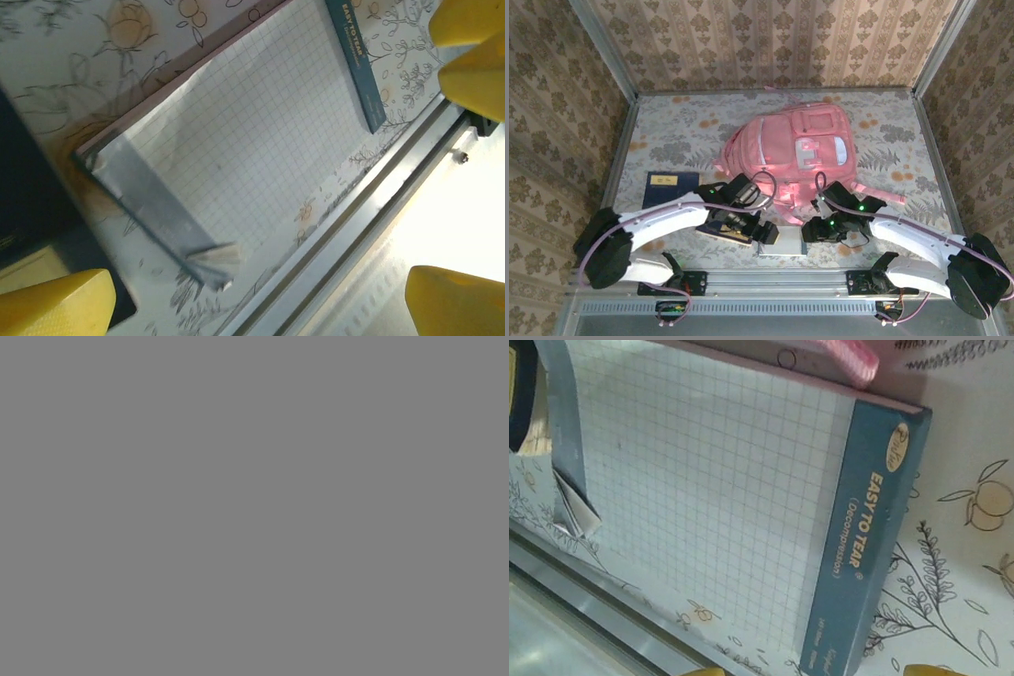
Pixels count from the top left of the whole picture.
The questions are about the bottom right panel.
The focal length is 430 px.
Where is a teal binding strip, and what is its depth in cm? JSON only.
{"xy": [867, 545], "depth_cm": 11.4}
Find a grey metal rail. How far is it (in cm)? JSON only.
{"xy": [589, 618], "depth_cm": 25.5}
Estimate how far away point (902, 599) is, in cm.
13.1
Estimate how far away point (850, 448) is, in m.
0.11
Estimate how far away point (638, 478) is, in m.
0.16
